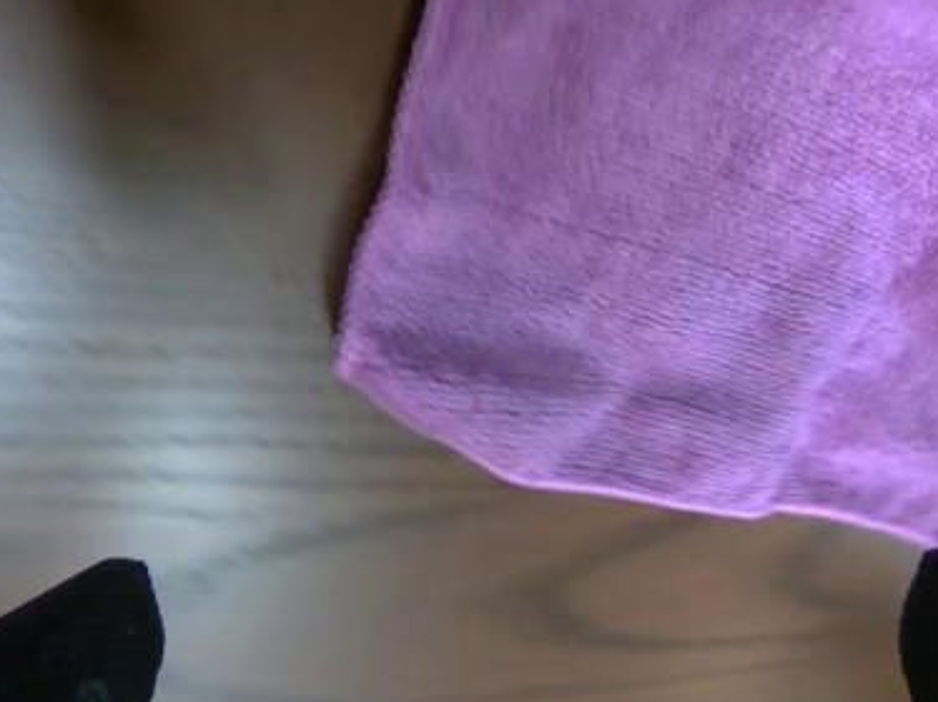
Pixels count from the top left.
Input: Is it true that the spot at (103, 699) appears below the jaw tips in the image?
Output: Yes.
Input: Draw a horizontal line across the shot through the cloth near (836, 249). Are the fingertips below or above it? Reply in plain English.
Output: The fingertips appear below the cloth near (836, 249) in the shot.
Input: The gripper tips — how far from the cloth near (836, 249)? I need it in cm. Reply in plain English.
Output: The fingertips are 14.0 cm from the cloth.
